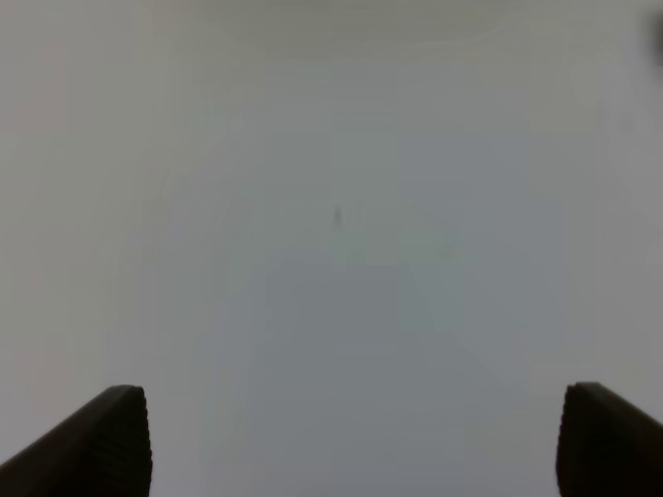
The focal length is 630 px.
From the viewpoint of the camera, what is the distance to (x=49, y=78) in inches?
17.49

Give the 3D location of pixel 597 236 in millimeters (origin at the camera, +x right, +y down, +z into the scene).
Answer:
(174, -11, 423)

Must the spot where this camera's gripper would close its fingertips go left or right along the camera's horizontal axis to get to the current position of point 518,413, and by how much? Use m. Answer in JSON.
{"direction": "right", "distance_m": 0.106}

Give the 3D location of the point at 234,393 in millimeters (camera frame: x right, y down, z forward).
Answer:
(-62, 85, 380)

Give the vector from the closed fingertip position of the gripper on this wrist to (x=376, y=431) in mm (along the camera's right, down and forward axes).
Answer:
(20, 76, 252)

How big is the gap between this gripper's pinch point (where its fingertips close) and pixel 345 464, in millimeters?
263

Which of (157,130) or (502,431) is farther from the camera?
(157,130)

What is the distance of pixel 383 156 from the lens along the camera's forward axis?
0.436 metres

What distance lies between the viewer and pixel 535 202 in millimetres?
430

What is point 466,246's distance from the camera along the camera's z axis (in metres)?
0.417

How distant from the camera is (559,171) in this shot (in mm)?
438

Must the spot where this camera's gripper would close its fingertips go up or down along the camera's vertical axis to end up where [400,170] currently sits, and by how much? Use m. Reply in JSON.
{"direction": "up", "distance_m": 0.087}

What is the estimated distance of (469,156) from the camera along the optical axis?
43.9cm

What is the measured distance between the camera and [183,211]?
0.417 meters

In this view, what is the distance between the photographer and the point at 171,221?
41.4 cm

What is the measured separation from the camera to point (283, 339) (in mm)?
392

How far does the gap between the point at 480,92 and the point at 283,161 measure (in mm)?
151

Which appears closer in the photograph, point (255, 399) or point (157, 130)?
point (255, 399)

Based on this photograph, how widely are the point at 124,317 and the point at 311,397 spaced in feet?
0.414

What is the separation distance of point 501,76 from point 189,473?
34.1 centimetres

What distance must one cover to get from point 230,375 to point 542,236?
0.223 meters

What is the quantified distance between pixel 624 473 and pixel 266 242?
0.330 meters

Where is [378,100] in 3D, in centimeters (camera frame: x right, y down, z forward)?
(3.0, -10.9, 45.0)

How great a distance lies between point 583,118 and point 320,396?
0.270 metres

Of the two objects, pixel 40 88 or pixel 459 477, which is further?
pixel 40 88
